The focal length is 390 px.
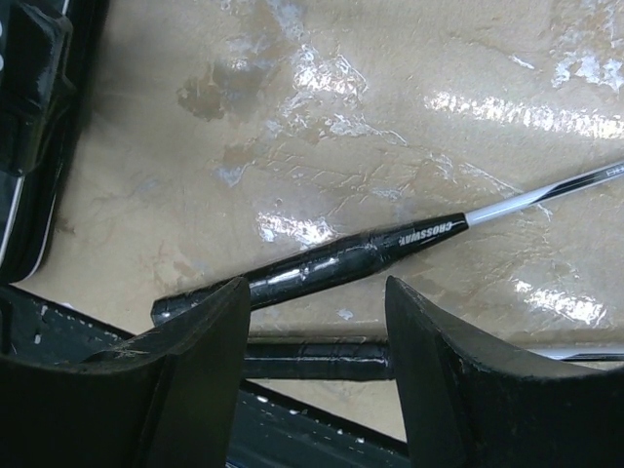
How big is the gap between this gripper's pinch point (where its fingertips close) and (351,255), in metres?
0.06

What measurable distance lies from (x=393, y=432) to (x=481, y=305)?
0.10 metres

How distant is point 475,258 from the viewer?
20.7 centimetres

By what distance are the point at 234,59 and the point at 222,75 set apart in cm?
1.2

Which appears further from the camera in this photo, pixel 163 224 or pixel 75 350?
pixel 75 350

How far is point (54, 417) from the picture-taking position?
0.04m

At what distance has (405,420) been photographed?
0.12 meters

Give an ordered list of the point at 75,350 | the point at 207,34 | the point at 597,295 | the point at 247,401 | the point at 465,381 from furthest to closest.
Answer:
1. the point at 75,350
2. the point at 247,401
3. the point at 207,34
4. the point at 597,295
5. the point at 465,381

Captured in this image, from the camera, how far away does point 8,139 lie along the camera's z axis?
0.20m

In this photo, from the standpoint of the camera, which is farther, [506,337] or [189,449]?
[506,337]

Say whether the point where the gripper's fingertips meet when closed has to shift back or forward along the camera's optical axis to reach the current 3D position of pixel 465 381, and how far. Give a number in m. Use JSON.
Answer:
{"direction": "back", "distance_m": 0.083}

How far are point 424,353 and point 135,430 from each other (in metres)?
0.06

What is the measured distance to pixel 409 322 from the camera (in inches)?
4.18

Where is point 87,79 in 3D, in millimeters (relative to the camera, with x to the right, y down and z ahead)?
(-168, -116, 274)

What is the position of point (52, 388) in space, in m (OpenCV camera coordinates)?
(-0.031, 0.017, 0.044)

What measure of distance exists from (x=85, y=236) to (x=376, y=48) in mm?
256

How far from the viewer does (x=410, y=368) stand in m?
0.11

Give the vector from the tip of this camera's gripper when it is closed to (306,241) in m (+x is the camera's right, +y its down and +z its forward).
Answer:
(-0.007, -0.017, 0.089)

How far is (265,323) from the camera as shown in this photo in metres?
0.26

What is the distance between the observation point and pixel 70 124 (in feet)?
0.93

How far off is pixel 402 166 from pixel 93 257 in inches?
9.76

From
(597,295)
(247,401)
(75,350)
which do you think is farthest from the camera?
(75,350)

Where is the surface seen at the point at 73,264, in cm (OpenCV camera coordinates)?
(-20.1, 2.0, 31.0)

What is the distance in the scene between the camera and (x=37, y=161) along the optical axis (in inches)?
8.75

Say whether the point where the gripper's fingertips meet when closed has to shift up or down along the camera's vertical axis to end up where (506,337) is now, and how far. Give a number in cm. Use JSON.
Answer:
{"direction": "down", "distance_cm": 3.6}

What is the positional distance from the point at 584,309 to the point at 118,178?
0.31 m

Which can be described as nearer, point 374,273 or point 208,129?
point 374,273
